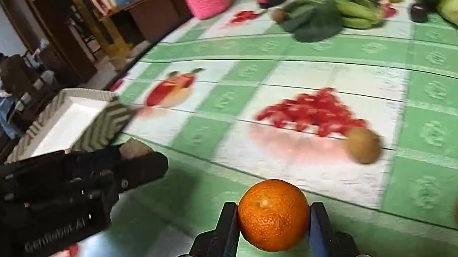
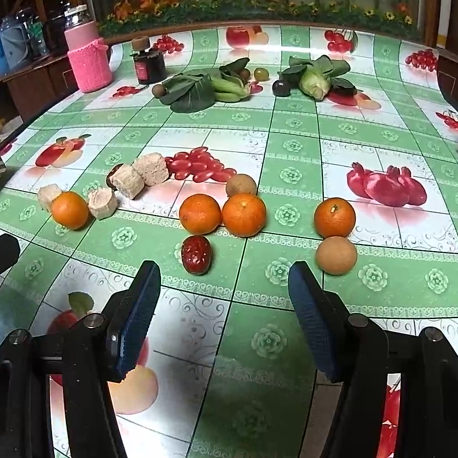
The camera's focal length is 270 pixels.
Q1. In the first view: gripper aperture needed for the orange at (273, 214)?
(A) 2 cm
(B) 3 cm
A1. (B)

